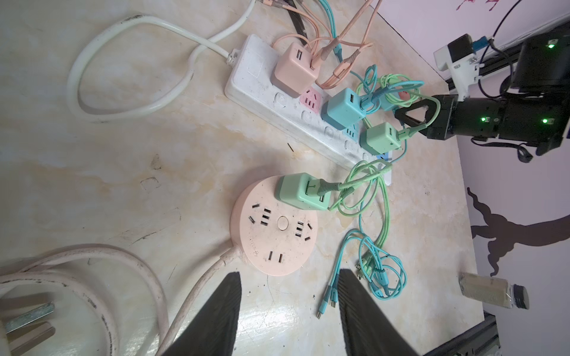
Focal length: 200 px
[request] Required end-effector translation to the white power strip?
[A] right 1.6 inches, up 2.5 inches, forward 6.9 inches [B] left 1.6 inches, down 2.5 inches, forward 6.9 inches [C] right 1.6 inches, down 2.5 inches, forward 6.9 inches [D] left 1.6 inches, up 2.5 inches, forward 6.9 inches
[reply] D
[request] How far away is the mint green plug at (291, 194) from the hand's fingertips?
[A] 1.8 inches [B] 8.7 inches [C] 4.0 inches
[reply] C
